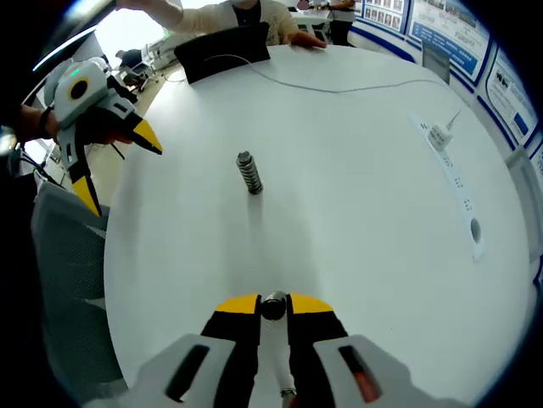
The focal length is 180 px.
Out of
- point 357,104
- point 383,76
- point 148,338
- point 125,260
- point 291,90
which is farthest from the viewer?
point 383,76

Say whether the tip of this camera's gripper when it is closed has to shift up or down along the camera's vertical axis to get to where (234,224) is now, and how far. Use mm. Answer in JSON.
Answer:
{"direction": "up", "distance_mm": 47}

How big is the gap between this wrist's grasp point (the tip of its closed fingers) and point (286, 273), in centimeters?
3.6

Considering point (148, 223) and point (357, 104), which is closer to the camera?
point (148, 223)

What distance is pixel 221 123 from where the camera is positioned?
250 mm

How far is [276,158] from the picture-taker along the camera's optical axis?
0.697 feet

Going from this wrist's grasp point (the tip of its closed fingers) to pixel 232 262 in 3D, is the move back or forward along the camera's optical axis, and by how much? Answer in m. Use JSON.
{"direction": "forward", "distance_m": 0.043}

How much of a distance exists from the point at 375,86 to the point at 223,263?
44.2 centimetres

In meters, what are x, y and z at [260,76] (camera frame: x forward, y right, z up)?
(0.308, -0.030, 0.289)

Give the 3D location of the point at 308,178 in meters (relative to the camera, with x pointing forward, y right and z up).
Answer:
(0.198, 0.038, 0.036)

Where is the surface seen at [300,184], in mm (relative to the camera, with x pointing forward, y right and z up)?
(196, 29, 30)

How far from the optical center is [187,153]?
233mm

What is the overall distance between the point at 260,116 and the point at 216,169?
110 millimetres

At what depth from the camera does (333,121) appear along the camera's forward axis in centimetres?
23.2

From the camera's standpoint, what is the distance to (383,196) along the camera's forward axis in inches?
7.15

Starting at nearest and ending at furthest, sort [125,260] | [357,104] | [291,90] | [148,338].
[148,338] < [125,260] < [357,104] < [291,90]

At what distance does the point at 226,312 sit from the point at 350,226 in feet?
0.47

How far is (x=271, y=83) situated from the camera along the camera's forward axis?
0.953 feet

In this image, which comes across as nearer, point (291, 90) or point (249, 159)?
point (249, 159)

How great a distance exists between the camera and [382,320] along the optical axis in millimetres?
131

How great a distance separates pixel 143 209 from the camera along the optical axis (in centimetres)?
20.3

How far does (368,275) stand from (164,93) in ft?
1.95

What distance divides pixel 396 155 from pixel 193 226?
28.4cm

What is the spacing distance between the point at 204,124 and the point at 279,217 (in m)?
0.21

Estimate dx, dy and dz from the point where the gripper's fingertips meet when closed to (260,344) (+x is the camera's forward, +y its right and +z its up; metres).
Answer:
(0.010, -0.017, -0.066)

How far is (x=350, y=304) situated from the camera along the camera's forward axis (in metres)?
0.14

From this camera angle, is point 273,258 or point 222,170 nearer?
point 273,258
